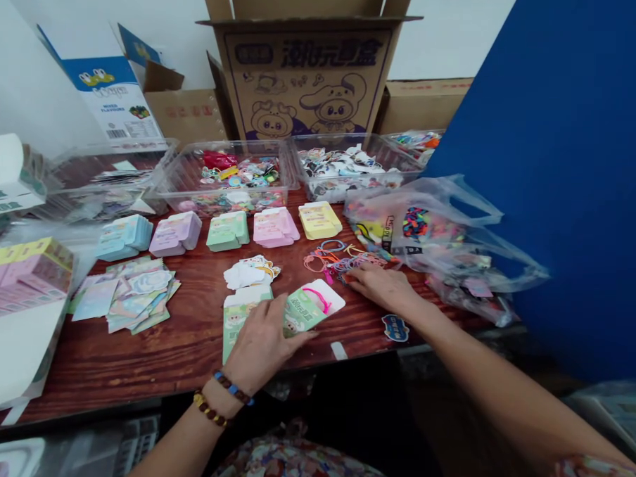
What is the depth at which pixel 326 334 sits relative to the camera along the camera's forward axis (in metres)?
0.37

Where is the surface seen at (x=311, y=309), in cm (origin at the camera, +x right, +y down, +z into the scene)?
(-1.1, 13.5, 31.6)

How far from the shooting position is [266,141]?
89.6 centimetres

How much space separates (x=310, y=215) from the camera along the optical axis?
561 millimetres

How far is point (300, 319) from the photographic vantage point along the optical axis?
0.32 metres

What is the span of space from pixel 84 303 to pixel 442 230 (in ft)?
2.50

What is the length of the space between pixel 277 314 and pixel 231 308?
134mm

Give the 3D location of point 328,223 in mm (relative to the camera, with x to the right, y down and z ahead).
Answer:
(22, -49, 538)

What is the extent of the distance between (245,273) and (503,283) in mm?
463

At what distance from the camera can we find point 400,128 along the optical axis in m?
0.98

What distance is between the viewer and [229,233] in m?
0.48

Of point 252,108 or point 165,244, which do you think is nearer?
point 165,244

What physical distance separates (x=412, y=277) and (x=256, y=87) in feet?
3.02

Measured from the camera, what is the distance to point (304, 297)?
0.33 metres

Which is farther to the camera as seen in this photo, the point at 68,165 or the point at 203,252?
the point at 68,165

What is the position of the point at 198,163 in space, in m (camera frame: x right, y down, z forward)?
(-0.437, -0.366, 0.757)

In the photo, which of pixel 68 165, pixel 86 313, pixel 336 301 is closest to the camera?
pixel 336 301

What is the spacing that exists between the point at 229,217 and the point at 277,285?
0.875 feet

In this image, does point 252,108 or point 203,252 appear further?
point 252,108

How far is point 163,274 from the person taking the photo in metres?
0.42

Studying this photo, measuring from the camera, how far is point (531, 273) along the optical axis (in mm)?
378

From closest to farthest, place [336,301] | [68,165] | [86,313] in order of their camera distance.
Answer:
[336,301], [86,313], [68,165]

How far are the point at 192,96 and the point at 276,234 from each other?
0.81 metres
